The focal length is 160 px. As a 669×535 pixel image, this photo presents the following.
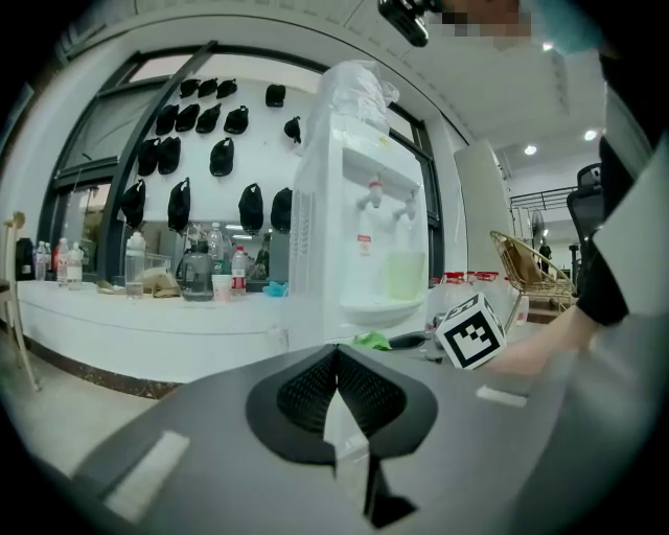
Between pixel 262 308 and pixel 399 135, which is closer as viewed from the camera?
pixel 262 308

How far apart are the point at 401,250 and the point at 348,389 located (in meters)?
0.333

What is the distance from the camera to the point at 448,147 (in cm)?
128.5

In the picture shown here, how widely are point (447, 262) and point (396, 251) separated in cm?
143.7

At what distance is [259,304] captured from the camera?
0.536 metres

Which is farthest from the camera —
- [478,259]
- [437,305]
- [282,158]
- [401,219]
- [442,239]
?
[442,239]

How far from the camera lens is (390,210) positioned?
13.47 inches

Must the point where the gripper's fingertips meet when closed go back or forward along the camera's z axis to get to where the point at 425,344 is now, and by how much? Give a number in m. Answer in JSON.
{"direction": "forward", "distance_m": 0.090}

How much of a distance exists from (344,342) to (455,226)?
5.534ft

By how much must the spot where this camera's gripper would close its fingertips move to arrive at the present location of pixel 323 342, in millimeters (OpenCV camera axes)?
(-24, 64, 125)

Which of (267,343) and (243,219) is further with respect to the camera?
(243,219)

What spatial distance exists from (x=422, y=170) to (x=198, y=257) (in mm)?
2003

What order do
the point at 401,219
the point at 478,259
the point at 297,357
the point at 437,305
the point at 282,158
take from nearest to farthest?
the point at 297,357 < the point at 401,219 < the point at 437,305 < the point at 282,158 < the point at 478,259

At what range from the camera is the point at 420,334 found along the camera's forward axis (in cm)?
23.6

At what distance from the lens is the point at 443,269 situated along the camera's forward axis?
4.688ft

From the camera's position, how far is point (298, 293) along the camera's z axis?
36.2 cm

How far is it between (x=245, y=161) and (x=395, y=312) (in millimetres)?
1045

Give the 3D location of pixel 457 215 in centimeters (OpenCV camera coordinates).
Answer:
(121.8, -51.6, 127.6)

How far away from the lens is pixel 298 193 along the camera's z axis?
15.90 inches

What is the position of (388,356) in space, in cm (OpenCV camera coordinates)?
(3.1, 5.1, 8.0)

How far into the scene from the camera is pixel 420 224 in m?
0.363

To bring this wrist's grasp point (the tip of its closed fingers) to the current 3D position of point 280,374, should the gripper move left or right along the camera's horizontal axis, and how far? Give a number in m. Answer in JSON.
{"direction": "left", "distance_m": 0.032}

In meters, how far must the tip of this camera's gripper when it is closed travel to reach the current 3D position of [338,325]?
0.141

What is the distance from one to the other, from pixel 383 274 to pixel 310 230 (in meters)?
0.174

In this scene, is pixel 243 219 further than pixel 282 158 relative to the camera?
No

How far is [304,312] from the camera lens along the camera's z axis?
31.6 centimetres

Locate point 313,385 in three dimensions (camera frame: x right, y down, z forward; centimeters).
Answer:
(-1.1, 6.2, 7.2)
